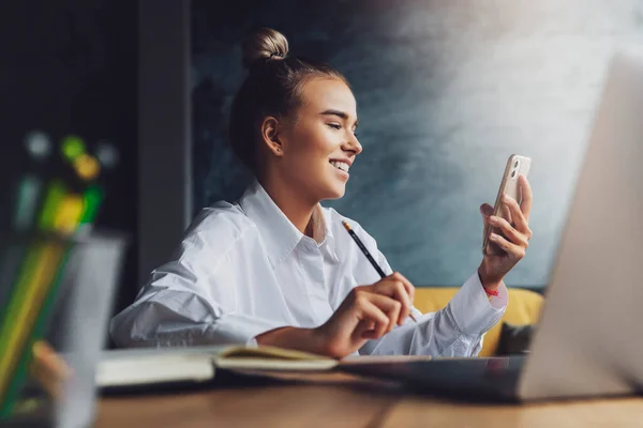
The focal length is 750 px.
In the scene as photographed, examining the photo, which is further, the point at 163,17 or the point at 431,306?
the point at 163,17

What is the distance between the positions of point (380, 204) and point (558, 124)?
2.34 ft

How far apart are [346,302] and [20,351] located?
45cm

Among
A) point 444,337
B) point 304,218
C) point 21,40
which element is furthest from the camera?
point 21,40

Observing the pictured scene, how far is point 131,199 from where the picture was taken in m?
2.64

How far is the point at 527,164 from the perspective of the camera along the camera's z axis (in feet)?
4.18

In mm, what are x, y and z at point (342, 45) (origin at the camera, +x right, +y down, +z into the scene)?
(76, -612, 2729)

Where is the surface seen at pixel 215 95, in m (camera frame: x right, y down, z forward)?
(-0.38, -0.42, 2.69)

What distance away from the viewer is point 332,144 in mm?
1666

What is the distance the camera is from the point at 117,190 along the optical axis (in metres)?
2.64

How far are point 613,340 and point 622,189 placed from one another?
0.10 meters

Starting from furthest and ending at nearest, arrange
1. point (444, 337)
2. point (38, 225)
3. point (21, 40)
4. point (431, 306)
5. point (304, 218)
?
point (21, 40) → point (431, 306) → point (304, 218) → point (444, 337) → point (38, 225)

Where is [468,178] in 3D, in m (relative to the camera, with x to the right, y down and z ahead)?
(0.53, -0.13, 2.71)

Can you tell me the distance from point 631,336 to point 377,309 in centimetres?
28

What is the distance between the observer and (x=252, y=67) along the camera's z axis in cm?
170

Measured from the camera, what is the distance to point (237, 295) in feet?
4.38

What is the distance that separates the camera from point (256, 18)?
9.02 ft

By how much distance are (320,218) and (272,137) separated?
223 millimetres

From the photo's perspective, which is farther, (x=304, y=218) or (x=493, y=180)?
(x=493, y=180)

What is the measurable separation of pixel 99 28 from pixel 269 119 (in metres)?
1.19

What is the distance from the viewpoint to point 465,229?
2.70 meters

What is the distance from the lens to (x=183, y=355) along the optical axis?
0.58 metres

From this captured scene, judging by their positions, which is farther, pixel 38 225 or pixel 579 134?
pixel 579 134
